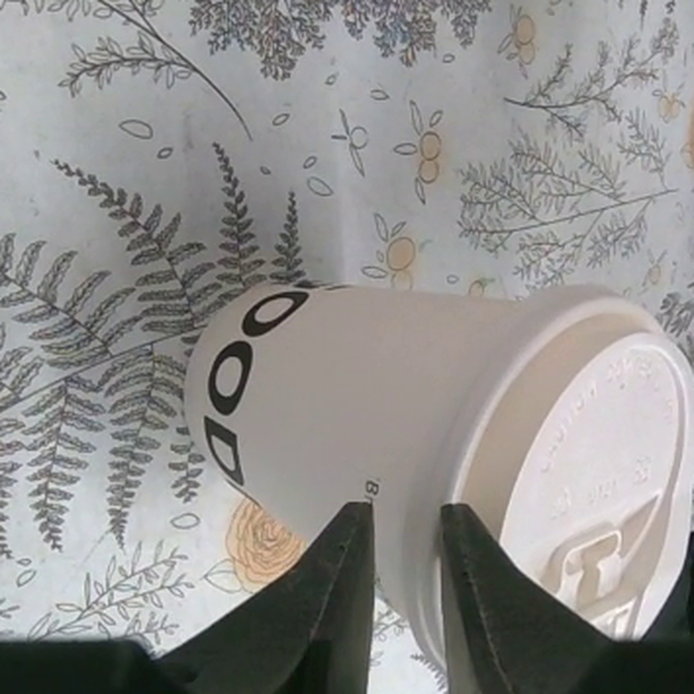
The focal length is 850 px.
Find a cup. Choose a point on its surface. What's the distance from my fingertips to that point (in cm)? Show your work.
Where the fingertips would meet: at (409, 507), depth ~ 14.9 cm
Cup: at (402, 400), depth ~ 17.0 cm
Ahead = object depth - fingertip depth = 17.0 - 14.9 = 2.1 cm
Right of the fingertips ~ -0.2 cm
Down from the fingertips ~ -1.9 cm
Total distance = sqrt(ahead**2 + right**2 + down**2) = sqrt(2.1**2 + (-0.2)**2 + (-1.9)**2) = 2.8 cm
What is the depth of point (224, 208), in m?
0.230
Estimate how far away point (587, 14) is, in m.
0.322
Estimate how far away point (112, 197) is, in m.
0.207
